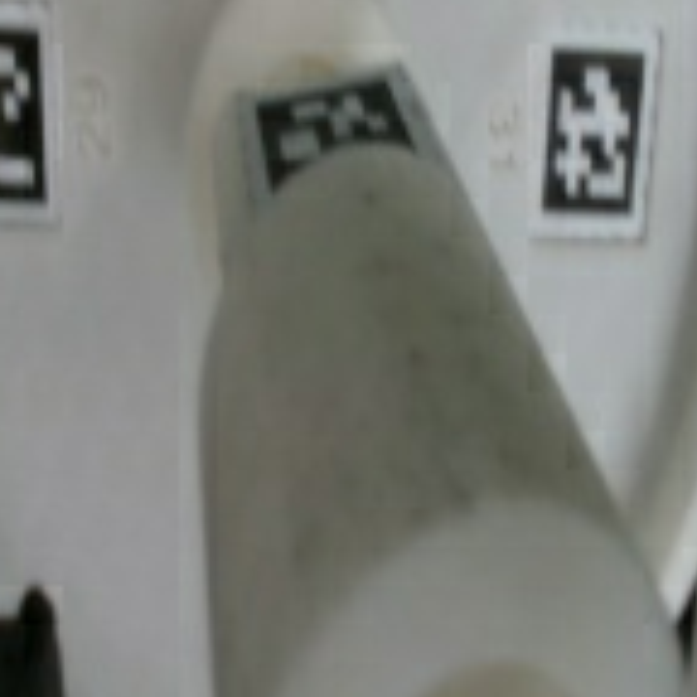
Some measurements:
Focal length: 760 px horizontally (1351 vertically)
1. is the camera less than 40 cm away from the disc near [84, 365]
Yes.
2. which one closer to camera, the surface at [239, 123] or the leg near [399, 413]?
The leg near [399, 413].
3. How far into the scene is the surface at [496, 283], counting from the camera in cm?
Roughly 7.8 cm.
4. Please report the distance between the lens and the surface at [118, 205]. Give it in cm.
Roughly 15.7 cm.
5. Does the surface at [626, 452] or the surface at [399, 205] sit farther from the camera?
The surface at [626, 452].
6. How far away from the viewer does the surface at [626, 331] sit in cm?
Roughly 17.2 cm.
7. Distance of the disc near [84, 365] relative to the surface at [626, 331] in cm?
Roughly 11.9 cm.
